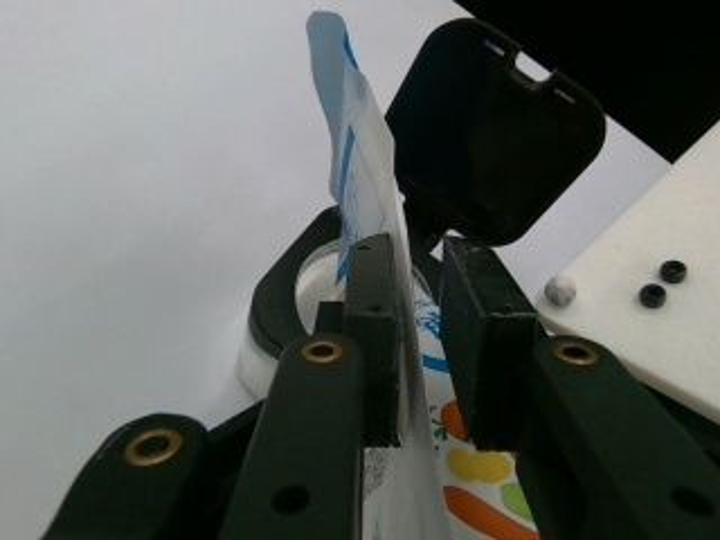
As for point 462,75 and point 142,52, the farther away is point 142,52.
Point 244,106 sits thirty-three centimetres from the camera.
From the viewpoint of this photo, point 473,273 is nine centimetres away.
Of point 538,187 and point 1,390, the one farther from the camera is point 1,390.
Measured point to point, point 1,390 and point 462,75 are twenty-three centimetres apart.
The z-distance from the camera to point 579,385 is six centimetres.
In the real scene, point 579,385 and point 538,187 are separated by thirteen centimetres, point to point.
